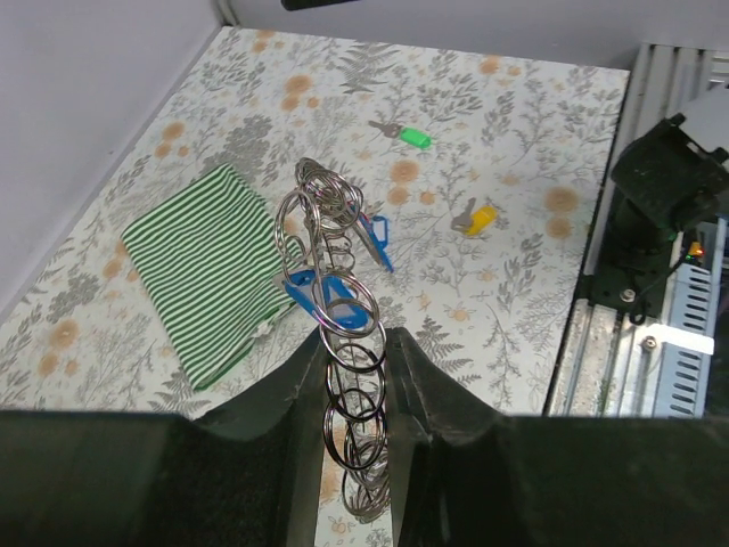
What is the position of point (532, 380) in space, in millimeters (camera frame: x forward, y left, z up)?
(455, -170, -104)

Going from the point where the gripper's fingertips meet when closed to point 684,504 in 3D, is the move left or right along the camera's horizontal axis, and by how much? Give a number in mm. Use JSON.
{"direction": "right", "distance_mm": 25}

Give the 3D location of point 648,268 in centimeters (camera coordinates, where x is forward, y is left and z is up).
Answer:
(47.0, -30.2, 1.2)

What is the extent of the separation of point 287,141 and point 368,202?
17.9 cm

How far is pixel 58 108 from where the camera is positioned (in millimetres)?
641

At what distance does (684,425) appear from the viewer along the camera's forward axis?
3.3 cm

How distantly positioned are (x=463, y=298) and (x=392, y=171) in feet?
0.687

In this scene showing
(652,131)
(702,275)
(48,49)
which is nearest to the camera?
(652,131)

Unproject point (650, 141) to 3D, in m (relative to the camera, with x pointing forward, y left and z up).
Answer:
(0.386, -0.250, 0.121)

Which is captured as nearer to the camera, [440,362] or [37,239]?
[440,362]

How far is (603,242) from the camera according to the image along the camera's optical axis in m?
0.497

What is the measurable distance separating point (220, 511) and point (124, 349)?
608 millimetres

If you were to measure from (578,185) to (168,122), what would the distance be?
64.7cm

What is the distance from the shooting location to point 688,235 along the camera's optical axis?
0.496 m

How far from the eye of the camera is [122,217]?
26.23 inches

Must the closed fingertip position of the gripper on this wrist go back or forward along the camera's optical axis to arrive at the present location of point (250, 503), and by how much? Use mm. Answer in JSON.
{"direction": "back", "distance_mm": 103}

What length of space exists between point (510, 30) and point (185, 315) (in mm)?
635

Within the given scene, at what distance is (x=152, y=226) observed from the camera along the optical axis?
2.050 feet

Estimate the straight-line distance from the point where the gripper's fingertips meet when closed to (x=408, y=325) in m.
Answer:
0.361

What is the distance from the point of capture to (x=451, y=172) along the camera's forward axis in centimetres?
58.8

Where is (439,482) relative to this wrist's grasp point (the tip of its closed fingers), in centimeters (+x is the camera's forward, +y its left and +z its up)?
(-10.4, -1.1, -0.2)

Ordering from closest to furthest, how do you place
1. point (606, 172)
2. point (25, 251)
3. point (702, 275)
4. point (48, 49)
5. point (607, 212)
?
point (702, 275) < point (607, 212) < point (606, 172) < point (48, 49) < point (25, 251)

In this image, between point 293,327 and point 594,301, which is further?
point 293,327

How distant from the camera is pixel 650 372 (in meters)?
0.437

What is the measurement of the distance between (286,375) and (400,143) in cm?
57.6

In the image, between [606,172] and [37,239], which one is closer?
[606,172]

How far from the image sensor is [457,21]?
696 millimetres
